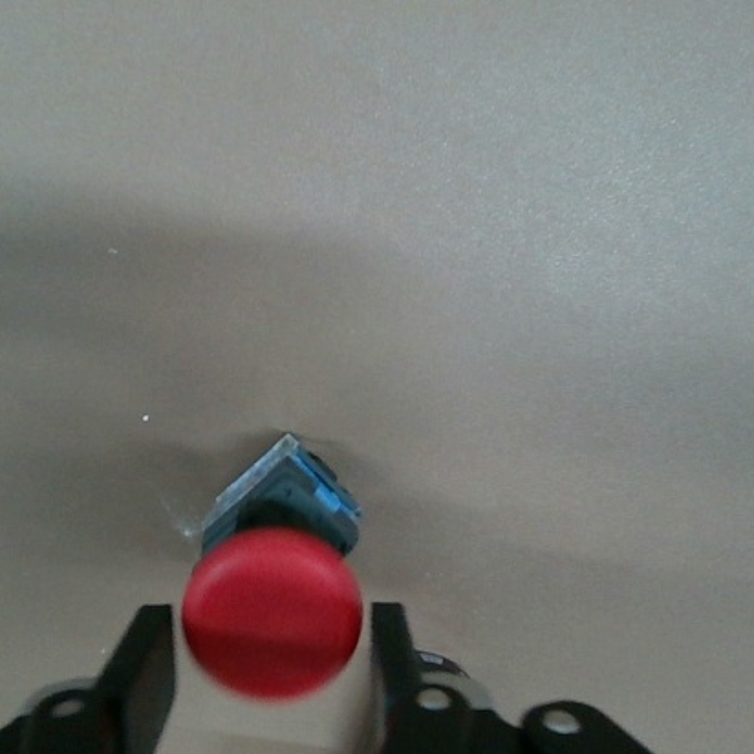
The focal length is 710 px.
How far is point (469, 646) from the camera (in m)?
0.239
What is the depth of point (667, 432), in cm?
22.3
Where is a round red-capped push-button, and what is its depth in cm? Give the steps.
Location: (271, 610)
Edges: (183, 613), (361, 613)
Size in the image = 361 − 183 = 178 px
Real size ≈ 3.7 cm
Distance from the camera = focal length × real size ÷ size in the image = 710 × 3.7 ÷ 178 = 14.8 cm
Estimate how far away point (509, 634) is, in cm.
23.8
